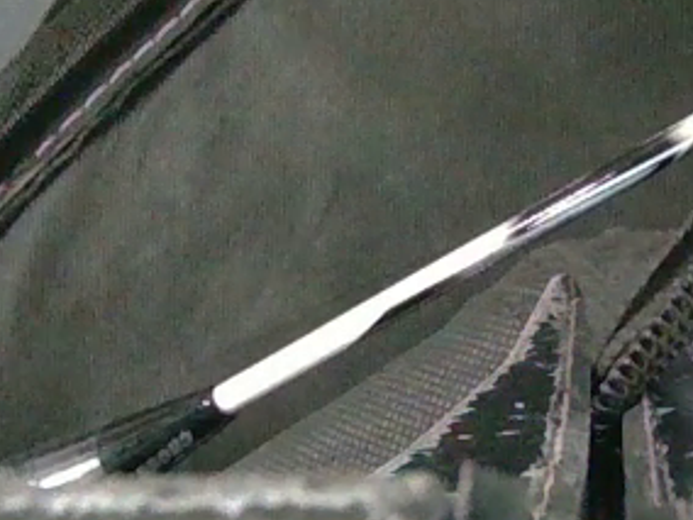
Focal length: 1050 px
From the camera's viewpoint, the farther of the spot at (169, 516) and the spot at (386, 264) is the spot at (386, 264).
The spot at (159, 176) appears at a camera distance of 12.0 inches.
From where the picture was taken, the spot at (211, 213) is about 11.9 inches away.
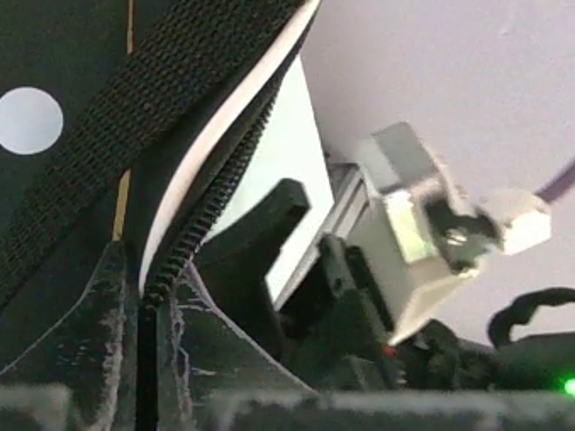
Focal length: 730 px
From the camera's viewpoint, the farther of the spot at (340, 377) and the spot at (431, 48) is the spot at (431, 48).
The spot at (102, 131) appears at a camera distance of 5.1 inches.
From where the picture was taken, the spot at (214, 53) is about 5.1 inches away.
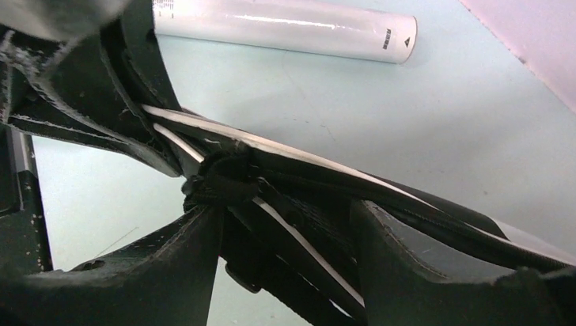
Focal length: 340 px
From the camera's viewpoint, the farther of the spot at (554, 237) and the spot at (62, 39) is the spot at (554, 237).
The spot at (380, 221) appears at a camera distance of 4.2 inches.
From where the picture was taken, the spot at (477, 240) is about 5.3 inches away.
